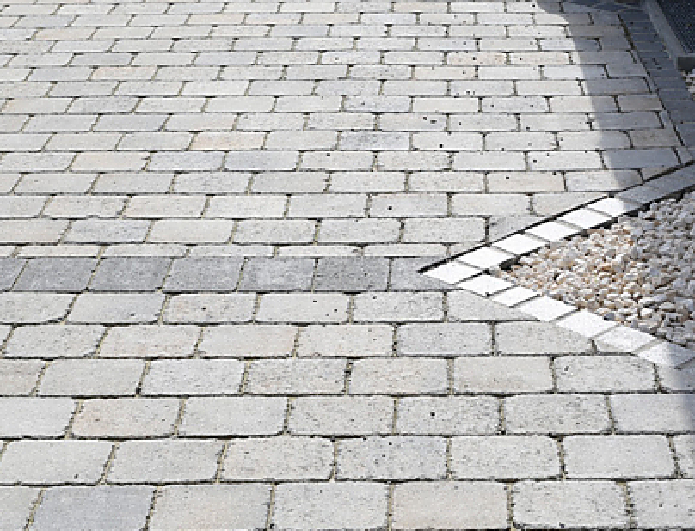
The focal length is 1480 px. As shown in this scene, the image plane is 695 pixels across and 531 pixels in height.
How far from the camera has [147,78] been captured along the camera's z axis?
8107 millimetres

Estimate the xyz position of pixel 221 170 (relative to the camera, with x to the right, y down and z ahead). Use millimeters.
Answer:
(-563, -423, 6657)

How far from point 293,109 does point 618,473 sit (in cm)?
376

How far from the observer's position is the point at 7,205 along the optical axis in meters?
6.35

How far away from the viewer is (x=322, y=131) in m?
7.15

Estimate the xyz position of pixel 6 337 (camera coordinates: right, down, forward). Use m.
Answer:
(-1.17, 0.25, 5.16)

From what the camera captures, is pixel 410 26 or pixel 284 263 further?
pixel 410 26

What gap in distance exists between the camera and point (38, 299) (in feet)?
17.8

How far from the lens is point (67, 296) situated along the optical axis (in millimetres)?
5461

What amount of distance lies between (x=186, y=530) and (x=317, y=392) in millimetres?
845

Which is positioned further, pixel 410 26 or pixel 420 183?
pixel 410 26

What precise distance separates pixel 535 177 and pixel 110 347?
2252 millimetres

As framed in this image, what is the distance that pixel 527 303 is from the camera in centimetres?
529

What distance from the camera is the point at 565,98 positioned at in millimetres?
7583

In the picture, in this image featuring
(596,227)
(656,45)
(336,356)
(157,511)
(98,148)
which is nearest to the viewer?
(157,511)

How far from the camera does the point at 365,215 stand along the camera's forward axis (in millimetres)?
6106

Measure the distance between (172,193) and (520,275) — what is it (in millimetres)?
1702

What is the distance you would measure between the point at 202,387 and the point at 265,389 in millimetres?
207

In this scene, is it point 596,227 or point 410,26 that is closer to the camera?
point 596,227

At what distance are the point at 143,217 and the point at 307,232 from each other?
718 mm

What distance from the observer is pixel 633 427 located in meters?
4.41

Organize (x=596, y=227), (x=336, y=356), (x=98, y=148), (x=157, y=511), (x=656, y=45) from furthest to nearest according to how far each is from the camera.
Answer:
(x=656, y=45) → (x=98, y=148) → (x=596, y=227) → (x=336, y=356) → (x=157, y=511)

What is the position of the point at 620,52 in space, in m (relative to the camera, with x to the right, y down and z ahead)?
(1.57, -1.23, 8.43)
